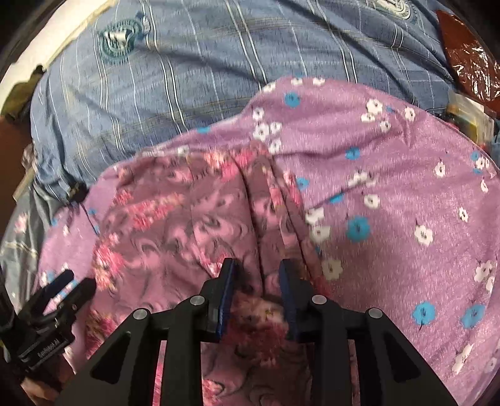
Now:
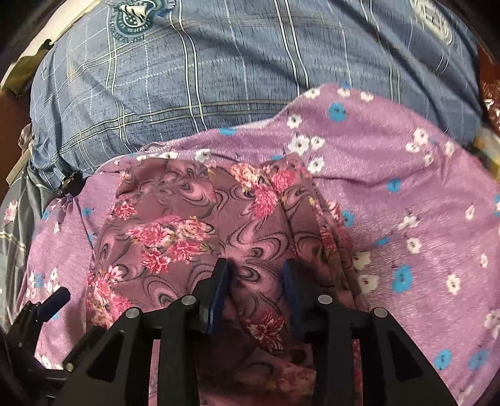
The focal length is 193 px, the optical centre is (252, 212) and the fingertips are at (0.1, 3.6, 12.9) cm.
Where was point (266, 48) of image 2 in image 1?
[227, 56]
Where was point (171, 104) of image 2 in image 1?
[156, 113]
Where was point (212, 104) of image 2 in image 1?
[189, 109]
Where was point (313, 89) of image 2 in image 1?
[270, 84]
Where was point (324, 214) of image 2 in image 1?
[277, 178]
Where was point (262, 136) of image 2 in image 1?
[231, 129]
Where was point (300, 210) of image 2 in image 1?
[256, 176]
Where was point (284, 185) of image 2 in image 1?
[244, 161]
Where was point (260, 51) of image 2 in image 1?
[222, 60]
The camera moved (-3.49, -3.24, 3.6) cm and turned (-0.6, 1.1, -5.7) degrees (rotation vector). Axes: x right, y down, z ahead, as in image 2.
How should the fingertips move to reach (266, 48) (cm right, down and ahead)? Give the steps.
Match in image 1: (227, 56)
Lens distortion: too large to triangulate
Depth ~ 18.0 cm
Right of the camera ~ 1.7 cm
Down from the camera ~ -21.2 cm
Offset = (right, down, depth) - fingertips = (1.7, -21.2, 18.0) - (0.1, 3.6, 12.9) = (1.6, -24.8, 5.1) cm
Between the fingers? no
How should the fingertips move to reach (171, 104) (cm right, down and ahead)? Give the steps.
Match in image 1: (156, 113)
Lens distortion: too large to triangulate
Depth ~ 23.0 cm
Right of the camera ~ -11.9 cm
Down from the camera ~ -15.8 cm
Offset = (right, down, depth) - fingertips = (-11.9, -15.8, 23.0) - (0.1, 3.6, 12.9) = (-12.0, -19.4, 10.1) cm
Between the fingers? no
